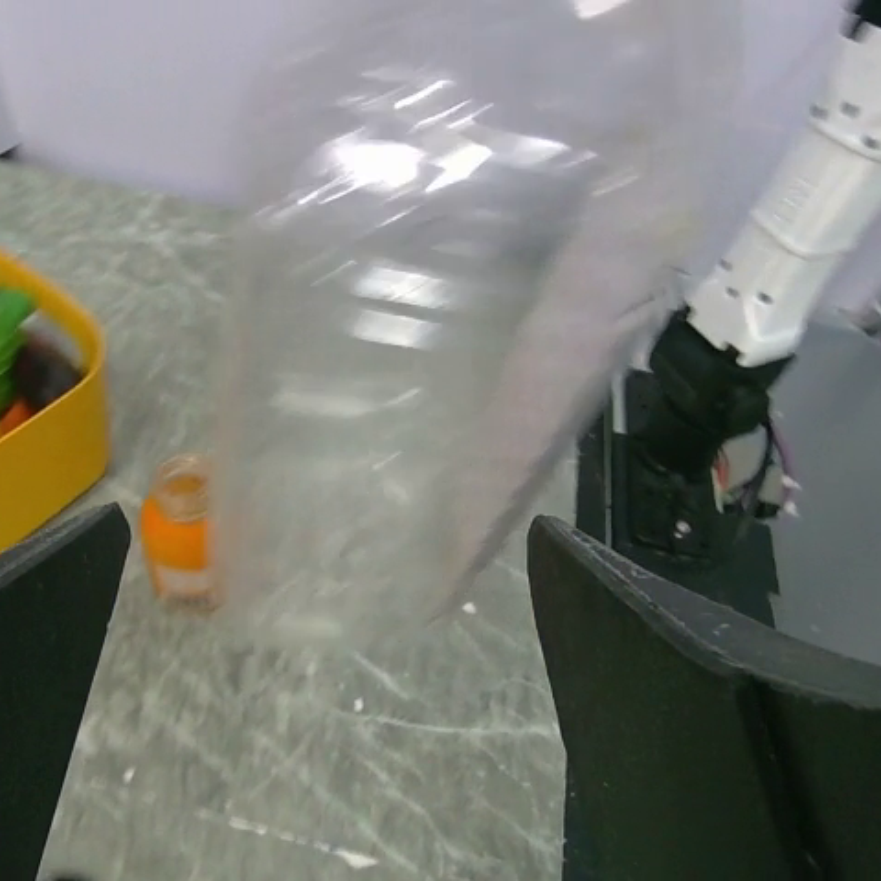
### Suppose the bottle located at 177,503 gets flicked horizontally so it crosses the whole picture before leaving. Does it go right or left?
right

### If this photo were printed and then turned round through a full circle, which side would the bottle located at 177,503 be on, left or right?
left

